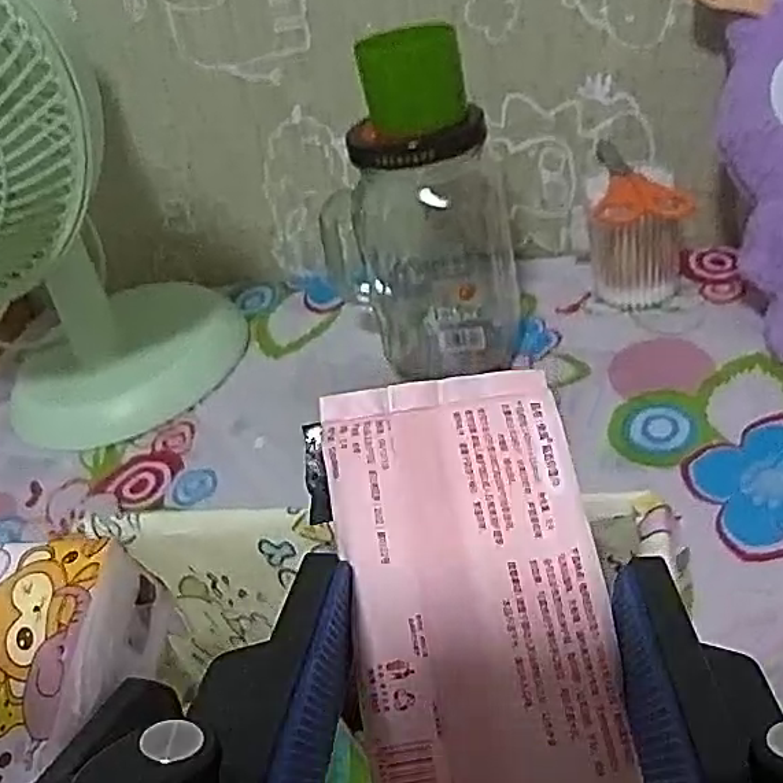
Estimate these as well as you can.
Input: If pixel rows were numbered from the bottom of the photo upward, which of the green lid located at (409, 69) or the pink pack located at (486, 657) would sit on a lower-numbered row?
Output: The pink pack
Input: Towing the green lid located at (409, 69) and the pink pack located at (486, 657) away from the lens together, is the green lid located at (409, 69) the trailing one?
Output: No
